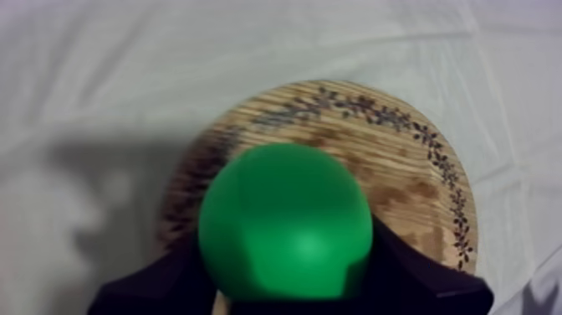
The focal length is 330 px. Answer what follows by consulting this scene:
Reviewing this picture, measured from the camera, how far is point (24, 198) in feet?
0.732

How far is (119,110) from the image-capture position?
0.251 meters

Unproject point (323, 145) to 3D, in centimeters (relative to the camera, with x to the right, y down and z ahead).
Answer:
(3.7, -1.3, 28.2)

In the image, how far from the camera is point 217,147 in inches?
10.17

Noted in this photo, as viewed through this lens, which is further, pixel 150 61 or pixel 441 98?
pixel 441 98

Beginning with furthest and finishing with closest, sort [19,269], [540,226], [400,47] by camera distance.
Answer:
[540,226]
[400,47]
[19,269]

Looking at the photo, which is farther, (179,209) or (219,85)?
(219,85)

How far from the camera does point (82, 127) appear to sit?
24.2 cm

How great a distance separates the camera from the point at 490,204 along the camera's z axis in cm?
32.7

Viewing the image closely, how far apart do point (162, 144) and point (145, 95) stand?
0.046 meters

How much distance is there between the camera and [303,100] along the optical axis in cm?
27.5

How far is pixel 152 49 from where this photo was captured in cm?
26.1

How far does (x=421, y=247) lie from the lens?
29.8cm

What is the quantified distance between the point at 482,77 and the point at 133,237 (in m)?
0.430

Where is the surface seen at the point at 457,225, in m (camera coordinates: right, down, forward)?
(0.187, 0.070, 0.302)

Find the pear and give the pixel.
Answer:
[284,222]

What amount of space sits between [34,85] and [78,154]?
0.285ft

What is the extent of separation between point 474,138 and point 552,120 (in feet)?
0.717
